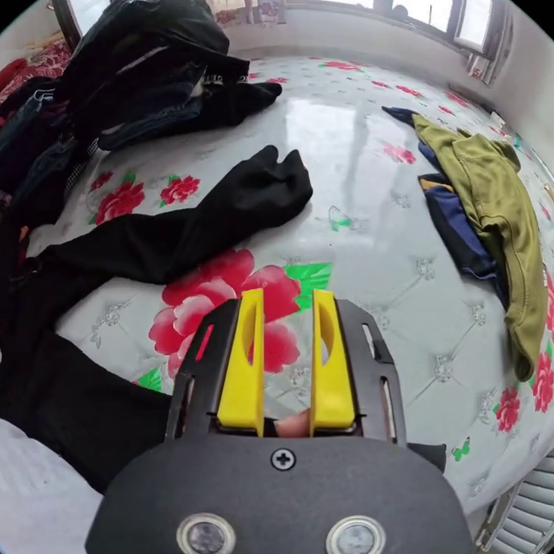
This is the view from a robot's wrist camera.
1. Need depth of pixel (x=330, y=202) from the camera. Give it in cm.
It's roughly 32.2 cm from the lens.
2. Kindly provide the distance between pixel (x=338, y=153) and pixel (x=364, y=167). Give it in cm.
Roughly 6.2 cm.
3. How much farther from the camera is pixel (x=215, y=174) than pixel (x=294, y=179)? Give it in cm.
I'd say 5.4 cm.
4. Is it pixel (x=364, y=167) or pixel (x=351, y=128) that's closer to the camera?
Pretty sure it's pixel (x=364, y=167).
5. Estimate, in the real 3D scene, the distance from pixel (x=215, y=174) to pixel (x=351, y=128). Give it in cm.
It comes to 34.5 cm.
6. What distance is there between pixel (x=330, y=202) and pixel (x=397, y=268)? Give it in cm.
They're about 14.5 cm apart.
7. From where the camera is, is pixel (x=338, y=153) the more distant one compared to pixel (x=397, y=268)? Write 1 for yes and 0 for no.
1
